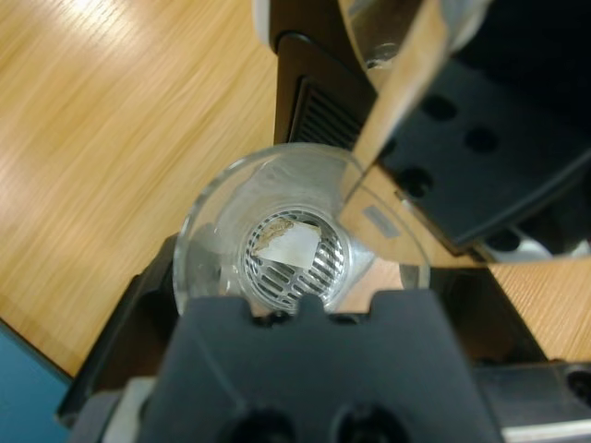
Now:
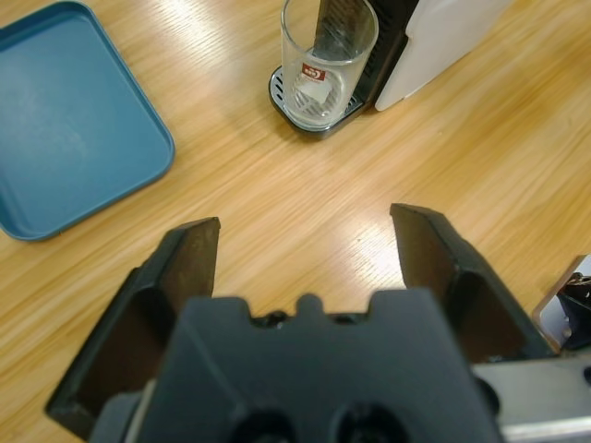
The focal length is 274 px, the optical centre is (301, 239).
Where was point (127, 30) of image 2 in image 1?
out of view
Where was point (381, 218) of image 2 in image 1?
hidden
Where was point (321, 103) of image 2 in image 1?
hidden
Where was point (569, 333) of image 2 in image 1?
out of view
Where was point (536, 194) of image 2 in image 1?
out of view
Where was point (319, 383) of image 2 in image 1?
on the gripper
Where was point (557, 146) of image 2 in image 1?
out of view
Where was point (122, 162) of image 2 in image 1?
out of view
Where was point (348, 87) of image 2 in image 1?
hidden
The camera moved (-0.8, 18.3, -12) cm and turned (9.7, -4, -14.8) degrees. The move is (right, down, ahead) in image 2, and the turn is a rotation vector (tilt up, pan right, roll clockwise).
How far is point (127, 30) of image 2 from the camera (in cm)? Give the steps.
Same point in image 1: out of view, so can't triangulate
Depth by eye: about 29.5 cm
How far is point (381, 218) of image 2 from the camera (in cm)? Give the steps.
Same point in image 1: hidden, so can't triangulate
Depth by eye: about 28.9 cm
